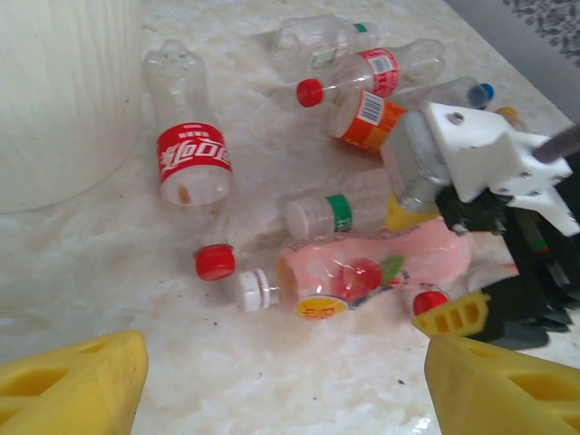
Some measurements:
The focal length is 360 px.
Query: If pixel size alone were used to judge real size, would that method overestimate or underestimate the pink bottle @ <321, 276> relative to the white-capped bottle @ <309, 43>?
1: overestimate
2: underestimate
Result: 1
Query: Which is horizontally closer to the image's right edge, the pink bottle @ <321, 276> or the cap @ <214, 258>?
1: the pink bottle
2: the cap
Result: 1
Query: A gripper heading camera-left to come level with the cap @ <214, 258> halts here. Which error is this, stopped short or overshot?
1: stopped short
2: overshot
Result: 1
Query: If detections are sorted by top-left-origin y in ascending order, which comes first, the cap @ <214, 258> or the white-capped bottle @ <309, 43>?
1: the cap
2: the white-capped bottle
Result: 2
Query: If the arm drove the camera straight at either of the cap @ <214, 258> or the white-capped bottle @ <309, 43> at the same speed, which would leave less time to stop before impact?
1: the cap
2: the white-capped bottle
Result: 1
